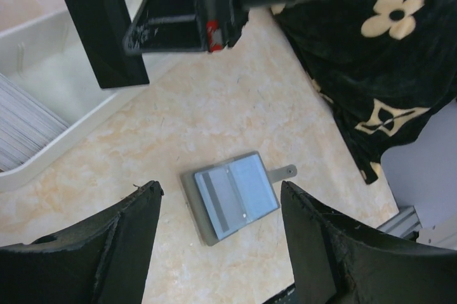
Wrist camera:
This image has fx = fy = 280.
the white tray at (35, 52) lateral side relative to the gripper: left
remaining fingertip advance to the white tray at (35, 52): 19.7 centimeters
